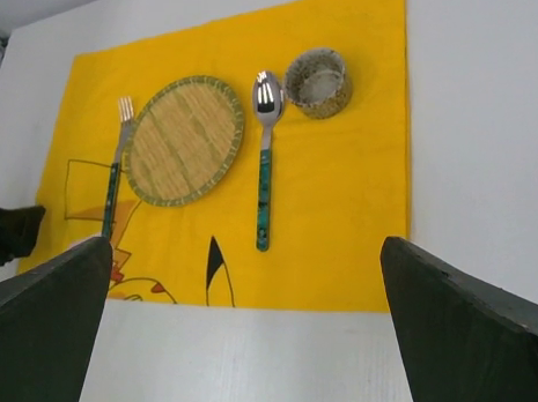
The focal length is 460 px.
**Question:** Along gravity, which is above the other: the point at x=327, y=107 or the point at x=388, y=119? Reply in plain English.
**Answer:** The point at x=327, y=107 is higher.

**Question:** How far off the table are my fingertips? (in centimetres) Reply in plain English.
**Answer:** I'd estimate 30.0 centimetres.

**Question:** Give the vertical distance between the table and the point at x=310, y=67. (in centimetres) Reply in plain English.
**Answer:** Its height is 2.0 centimetres.

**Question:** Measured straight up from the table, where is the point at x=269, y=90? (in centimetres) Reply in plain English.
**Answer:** It's 1.9 centimetres up.

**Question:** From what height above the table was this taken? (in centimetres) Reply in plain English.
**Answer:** It's 42.9 centimetres up.

